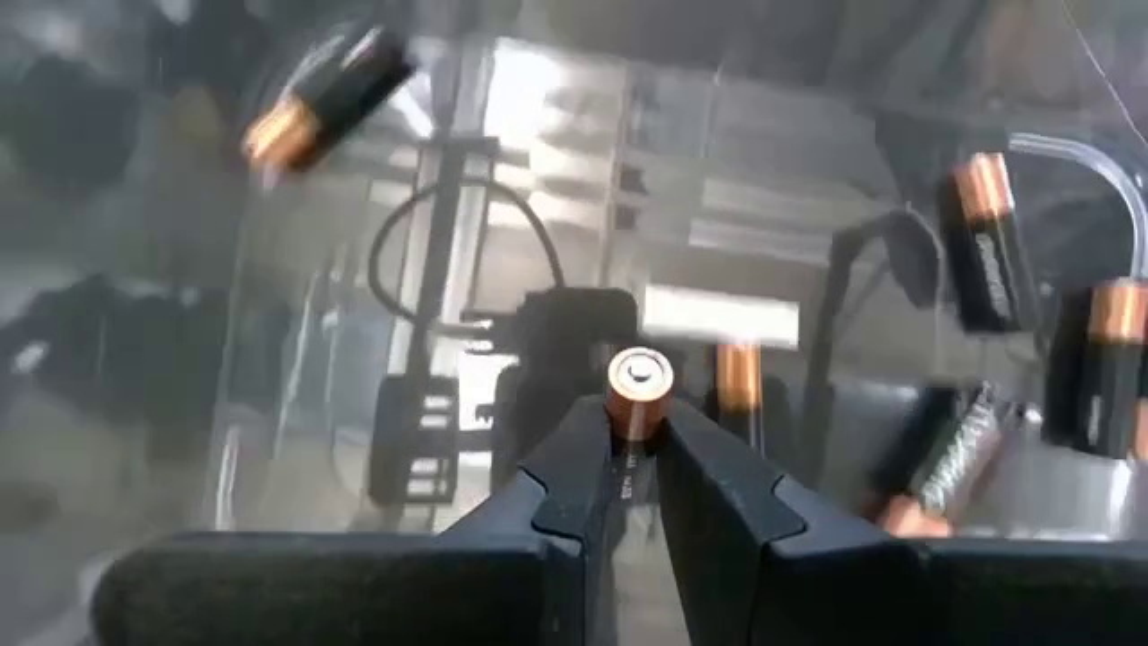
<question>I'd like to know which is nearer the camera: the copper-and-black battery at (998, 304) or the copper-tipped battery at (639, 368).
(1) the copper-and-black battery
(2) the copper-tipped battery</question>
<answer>2</answer>
